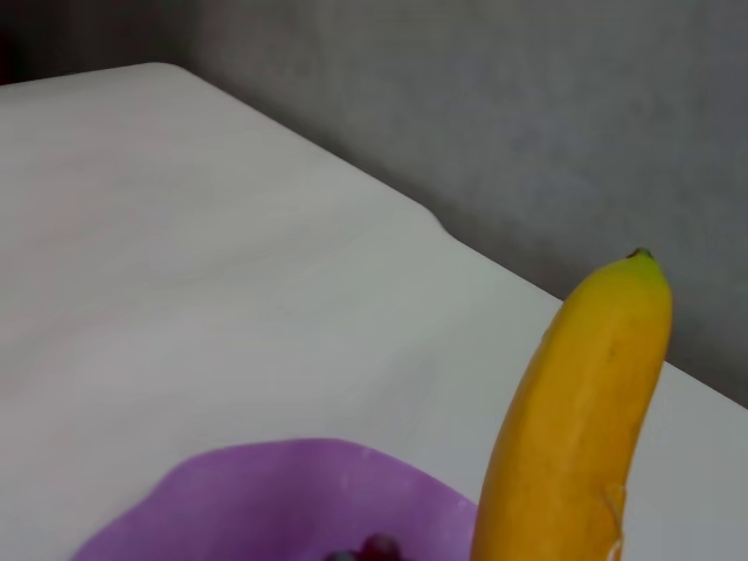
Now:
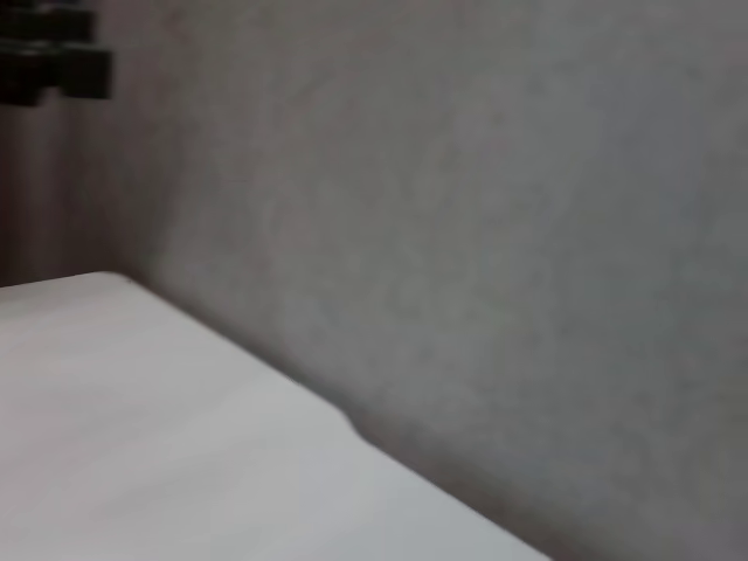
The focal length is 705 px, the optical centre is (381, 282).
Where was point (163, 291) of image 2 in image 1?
[223, 87]
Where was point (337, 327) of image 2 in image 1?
[413, 117]
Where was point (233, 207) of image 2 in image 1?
out of view
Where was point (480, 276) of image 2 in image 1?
[588, 41]
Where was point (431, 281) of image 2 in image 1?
[526, 52]
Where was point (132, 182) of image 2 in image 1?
out of view
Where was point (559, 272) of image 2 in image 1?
[690, 29]
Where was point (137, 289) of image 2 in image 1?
[195, 83]
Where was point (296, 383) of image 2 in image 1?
[369, 182]
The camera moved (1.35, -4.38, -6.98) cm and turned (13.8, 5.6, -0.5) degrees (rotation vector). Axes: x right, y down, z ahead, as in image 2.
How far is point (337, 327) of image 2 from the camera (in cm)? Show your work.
In image 1: (413, 117)
Lens distortion: small
With the camera's turn undone = (413, 117) rotated by (-13.8, -5.6, 0.5) degrees = (344, 290)
Parallax in y = 290 - 327 = -37 px
Pixels from centre = 290 - 282 = 8 px
Depth = (focal length * move down - pixels from centre * move ahead) / parallax = (705 * (-4.38) - 8 * (-6.98)) / (-37) = (-3087.9 - (-55.84)) / (-37) = -3032.06 / (-37) = 81.9 cm
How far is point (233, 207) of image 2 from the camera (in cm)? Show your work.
In image 1: out of view, so can't triangulate
Depth by eye: about 90.9 cm
